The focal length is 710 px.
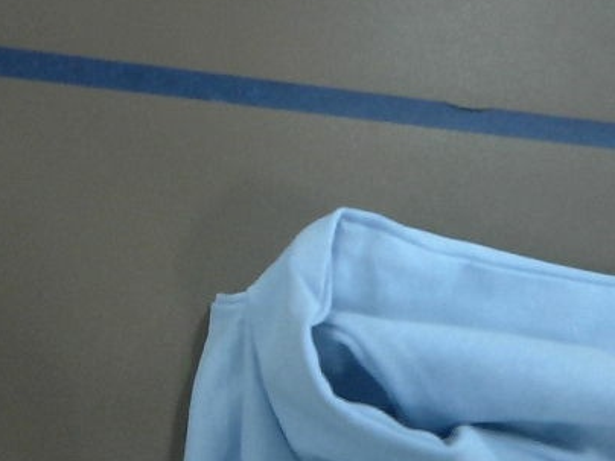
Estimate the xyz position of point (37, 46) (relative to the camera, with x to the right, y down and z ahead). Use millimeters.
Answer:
(-83, -57, 215)

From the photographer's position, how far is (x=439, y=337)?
0.620ft

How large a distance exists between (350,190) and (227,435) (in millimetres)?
81

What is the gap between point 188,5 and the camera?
0.749 feet

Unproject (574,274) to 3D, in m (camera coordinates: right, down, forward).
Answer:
(0.080, 0.013, 0.214)

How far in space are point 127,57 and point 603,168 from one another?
0.160 metres

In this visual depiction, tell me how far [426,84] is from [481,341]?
3.56 inches

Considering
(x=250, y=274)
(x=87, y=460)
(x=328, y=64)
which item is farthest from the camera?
(x=328, y=64)

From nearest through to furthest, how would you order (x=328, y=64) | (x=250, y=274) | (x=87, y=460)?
(x=87, y=460) < (x=250, y=274) < (x=328, y=64)

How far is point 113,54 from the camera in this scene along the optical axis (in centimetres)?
21.9

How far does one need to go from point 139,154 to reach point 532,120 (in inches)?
5.11

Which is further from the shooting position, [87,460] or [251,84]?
[251,84]

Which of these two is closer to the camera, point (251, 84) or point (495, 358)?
point (495, 358)

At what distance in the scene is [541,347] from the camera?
0.633 ft

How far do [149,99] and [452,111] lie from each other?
0.322ft

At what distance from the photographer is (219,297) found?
0.652 ft

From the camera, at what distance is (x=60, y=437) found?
186 mm

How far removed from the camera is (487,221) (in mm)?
224

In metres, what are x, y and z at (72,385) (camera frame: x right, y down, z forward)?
(-0.063, 0.041, 0.190)

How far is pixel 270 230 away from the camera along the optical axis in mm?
211

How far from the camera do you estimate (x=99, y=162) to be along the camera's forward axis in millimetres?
208

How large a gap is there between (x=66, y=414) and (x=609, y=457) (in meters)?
0.145

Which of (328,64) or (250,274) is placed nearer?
(250,274)
